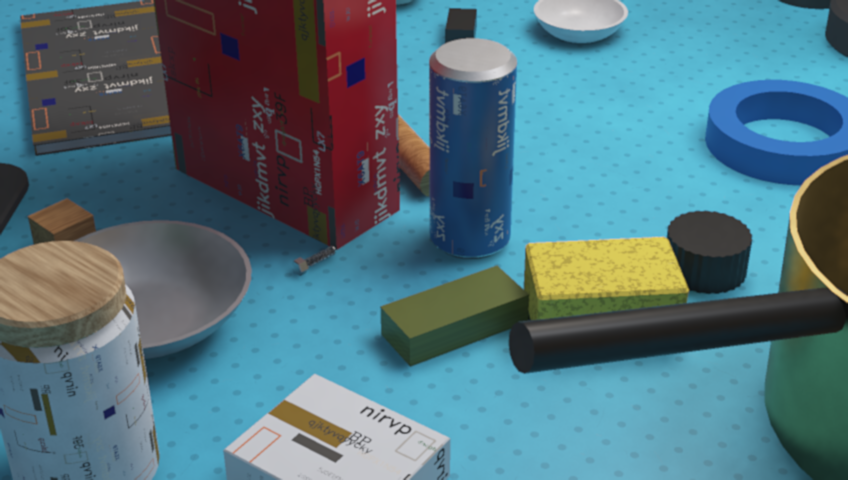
Estimate, in the real 3D scene, the distance from the block at (460,24) to the point at (481,318). In cm, please. Format: JSON
=> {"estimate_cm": 40.3}
The point at (481,318) — depth, in cm? Format: JSON
=> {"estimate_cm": 75.7}
Quick one: depth of the bolt at (308,262), in cm? Format: JSON
=> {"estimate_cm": 82.3}
Tell me the distance between the cap at (710,250) and the bolt at (308,262). In cm, please. Format: JSON
=> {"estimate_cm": 25.0}
what is distance between the point at (24,262) and the point at (373,15)
In cm, please. Format: JSON
=> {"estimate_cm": 27.3}
does the block at (460,24) sit closer to the lens than the cap at (710,250) does
Format: JSON
=> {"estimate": false}
